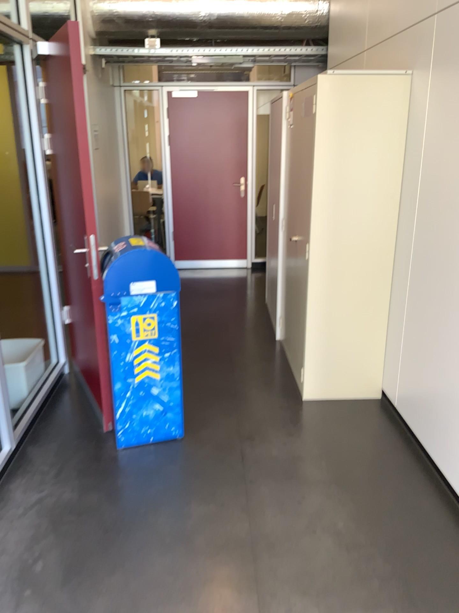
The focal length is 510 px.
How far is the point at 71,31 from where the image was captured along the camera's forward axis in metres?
2.32

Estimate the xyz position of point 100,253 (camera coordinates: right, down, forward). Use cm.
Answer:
(-66, -24, 264)

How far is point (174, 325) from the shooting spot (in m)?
2.63

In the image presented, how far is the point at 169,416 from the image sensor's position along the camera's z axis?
9.10 feet

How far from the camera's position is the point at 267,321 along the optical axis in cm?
470

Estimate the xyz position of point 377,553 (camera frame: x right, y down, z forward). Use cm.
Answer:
(60, 102, 206)

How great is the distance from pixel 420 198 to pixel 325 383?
126 centimetres

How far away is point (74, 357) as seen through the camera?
3.21 metres

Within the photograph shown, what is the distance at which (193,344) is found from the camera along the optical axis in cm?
418

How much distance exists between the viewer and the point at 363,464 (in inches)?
104

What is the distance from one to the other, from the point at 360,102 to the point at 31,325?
2.44 m

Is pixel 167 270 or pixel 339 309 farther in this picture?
pixel 339 309

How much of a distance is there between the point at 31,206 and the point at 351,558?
2.59 m

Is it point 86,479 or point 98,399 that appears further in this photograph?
point 98,399

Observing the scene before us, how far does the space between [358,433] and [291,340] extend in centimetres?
83

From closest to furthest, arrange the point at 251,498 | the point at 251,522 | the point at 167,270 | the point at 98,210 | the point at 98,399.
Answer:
the point at 251,522, the point at 251,498, the point at 167,270, the point at 98,210, the point at 98,399

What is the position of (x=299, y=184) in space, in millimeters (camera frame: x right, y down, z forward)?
(395, -646, 2877)

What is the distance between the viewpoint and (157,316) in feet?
8.42

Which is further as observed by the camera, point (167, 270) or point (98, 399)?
point (98, 399)

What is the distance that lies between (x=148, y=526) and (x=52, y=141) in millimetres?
2306

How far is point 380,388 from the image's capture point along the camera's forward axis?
3.25 meters

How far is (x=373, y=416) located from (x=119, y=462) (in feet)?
4.91

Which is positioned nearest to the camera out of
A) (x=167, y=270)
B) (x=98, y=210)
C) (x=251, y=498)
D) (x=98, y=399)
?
(x=251, y=498)
